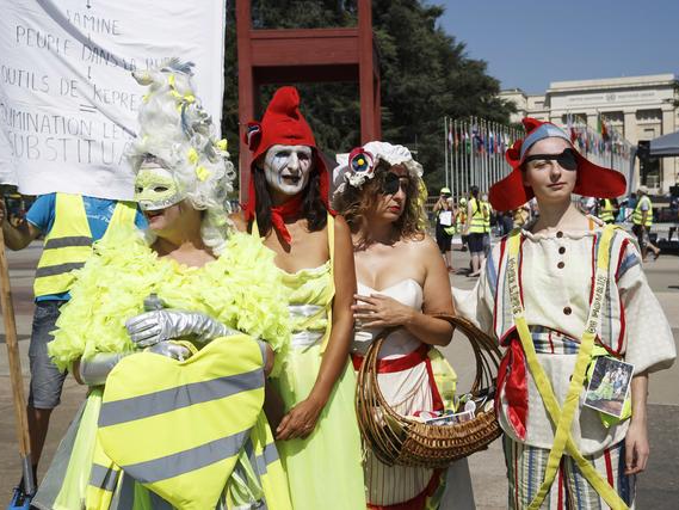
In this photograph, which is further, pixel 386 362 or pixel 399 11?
pixel 399 11

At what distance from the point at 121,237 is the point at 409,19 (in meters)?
41.0

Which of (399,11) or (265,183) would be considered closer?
(265,183)

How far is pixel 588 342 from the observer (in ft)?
7.77

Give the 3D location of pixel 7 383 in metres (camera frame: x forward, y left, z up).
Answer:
(6.60, 2.83, -1.10)

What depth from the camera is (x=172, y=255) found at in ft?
8.01

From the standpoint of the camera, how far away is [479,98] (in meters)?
51.7

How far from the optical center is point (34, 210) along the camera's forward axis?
390 cm

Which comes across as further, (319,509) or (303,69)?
(303,69)

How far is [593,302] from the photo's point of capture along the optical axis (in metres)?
2.38

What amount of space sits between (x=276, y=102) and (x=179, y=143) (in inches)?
22.2

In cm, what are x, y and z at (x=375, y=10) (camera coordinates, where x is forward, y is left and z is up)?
(4060, -189, 1294)

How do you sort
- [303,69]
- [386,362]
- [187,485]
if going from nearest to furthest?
[187,485], [386,362], [303,69]

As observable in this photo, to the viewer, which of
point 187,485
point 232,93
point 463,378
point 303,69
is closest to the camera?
point 187,485

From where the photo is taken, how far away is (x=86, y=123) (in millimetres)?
3476

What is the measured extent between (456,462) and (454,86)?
49758 mm

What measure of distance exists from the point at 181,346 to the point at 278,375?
465mm

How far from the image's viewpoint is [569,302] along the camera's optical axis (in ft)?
8.03

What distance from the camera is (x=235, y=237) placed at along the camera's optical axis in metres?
2.48

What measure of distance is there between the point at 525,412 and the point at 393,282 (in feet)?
2.58

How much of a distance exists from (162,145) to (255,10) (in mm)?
40637

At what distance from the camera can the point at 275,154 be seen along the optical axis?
8.97ft

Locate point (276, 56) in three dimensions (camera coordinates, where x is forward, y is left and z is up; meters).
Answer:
(12.11, 0.99, 3.12)
